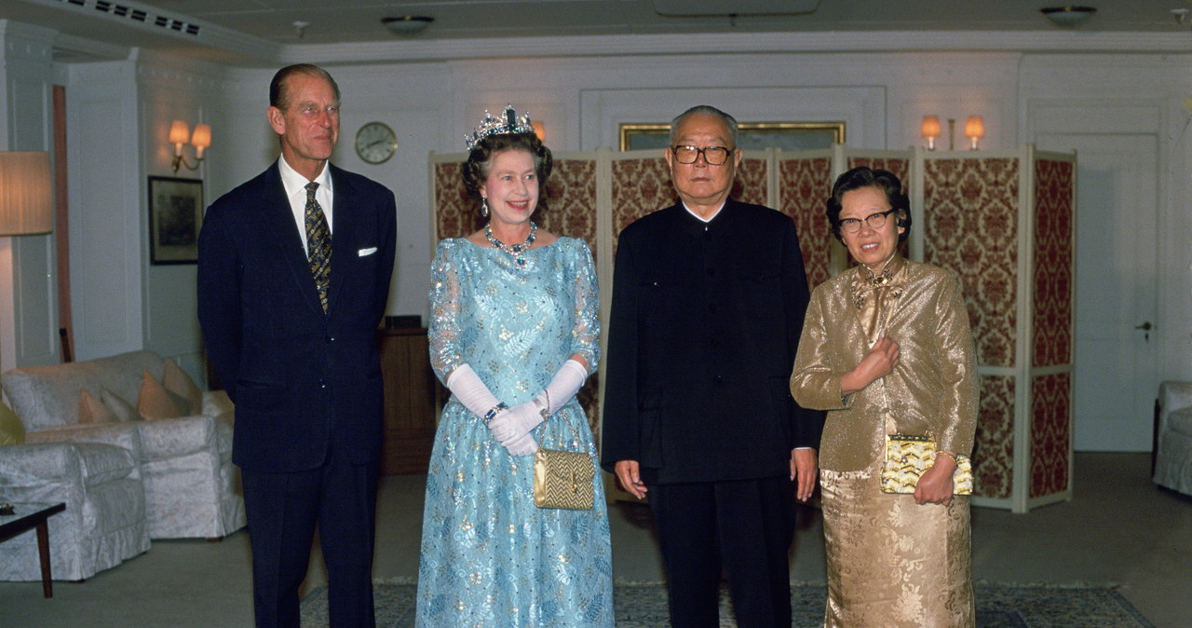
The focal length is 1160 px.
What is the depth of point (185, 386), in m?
6.64
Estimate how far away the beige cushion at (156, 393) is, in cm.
617.6
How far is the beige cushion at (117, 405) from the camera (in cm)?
595.3
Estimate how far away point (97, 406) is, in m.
5.82
